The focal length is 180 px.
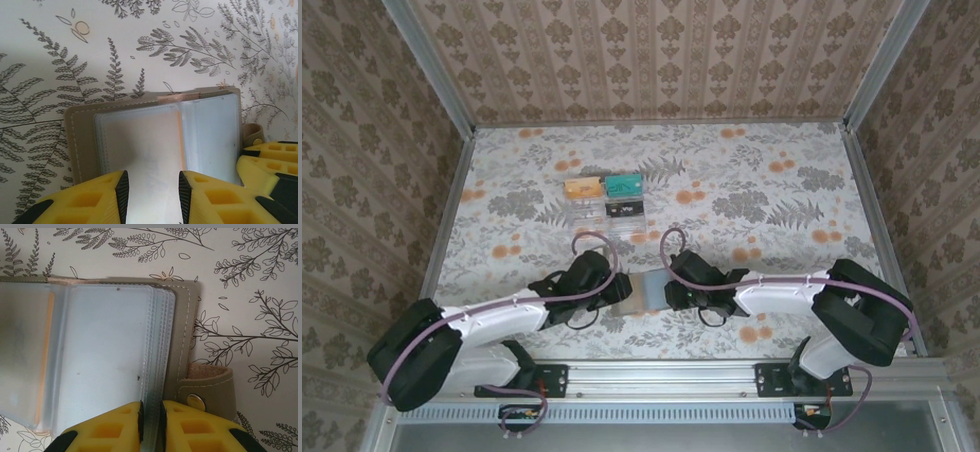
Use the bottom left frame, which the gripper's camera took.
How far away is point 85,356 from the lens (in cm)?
10.6

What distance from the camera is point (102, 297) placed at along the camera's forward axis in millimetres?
101

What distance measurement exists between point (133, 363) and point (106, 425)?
3.3cm

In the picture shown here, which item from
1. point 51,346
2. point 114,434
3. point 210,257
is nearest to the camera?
point 114,434

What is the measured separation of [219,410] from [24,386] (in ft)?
0.41

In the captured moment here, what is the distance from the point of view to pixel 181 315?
0.09 m

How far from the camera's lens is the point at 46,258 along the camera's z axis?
131mm

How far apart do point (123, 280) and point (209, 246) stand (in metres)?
0.05

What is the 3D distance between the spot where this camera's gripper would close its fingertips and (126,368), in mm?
25

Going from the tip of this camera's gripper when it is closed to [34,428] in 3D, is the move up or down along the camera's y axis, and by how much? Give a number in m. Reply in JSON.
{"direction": "down", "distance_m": 0.023}

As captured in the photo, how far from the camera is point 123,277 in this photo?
0.11 meters

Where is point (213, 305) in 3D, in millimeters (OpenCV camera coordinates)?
(31, -17, 91)

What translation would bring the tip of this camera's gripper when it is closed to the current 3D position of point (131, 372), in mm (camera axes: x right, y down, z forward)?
(-11, -18, 2)

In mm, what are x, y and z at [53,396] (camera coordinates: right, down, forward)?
(-63, 36, 116)

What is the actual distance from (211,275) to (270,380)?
56 mm

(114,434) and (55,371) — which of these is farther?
(55,371)

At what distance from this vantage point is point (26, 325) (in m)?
0.12

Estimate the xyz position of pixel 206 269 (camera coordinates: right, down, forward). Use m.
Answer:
(0.029, -0.036, 0.092)

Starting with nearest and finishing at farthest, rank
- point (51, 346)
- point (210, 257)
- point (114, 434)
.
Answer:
point (114, 434) → point (210, 257) → point (51, 346)

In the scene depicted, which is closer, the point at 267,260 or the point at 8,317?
the point at 267,260

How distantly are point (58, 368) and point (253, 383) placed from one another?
0.361 ft

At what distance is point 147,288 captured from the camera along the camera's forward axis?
0.09m

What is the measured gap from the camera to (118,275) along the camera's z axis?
11.0 cm

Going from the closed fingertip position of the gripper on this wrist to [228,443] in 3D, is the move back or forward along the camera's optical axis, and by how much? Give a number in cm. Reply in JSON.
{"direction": "back", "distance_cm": 3.9}

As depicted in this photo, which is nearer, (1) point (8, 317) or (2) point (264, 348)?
(2) point (264, 348)

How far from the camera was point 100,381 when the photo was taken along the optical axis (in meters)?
0.10
